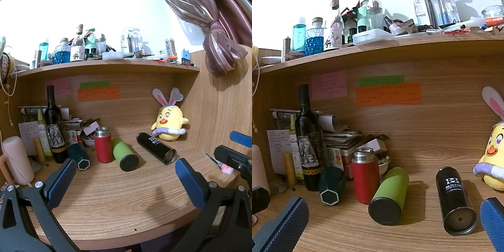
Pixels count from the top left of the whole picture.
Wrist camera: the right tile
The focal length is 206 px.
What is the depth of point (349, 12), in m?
0.499
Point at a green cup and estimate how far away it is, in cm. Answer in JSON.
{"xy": [389, 195], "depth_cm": 38.0}
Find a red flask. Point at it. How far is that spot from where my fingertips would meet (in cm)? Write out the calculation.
Where the fingertips would meet: pixel (394, 198), depth ≈ 12.9 cm
Red flask: pixel (365, 175), depth ≈ 44.3 cm
Ahead = object depth − fingertip depth = 44.3 − 12.9 = 31.4 cm
Right of the fingertips ≈ -6.2 cm
Down from the fingertips ≈ 3.6 cm
Distance = √(ahead² + right² + down²) = √(31.4² + (-6.2)² + 3.6²) = 32.2 cm
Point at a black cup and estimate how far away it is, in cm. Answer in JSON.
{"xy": [454, 200], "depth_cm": 34.6}
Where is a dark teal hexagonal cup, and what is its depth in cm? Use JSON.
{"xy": [331, 185], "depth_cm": 46.0}
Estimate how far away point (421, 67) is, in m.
0.561
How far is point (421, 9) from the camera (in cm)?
47.7
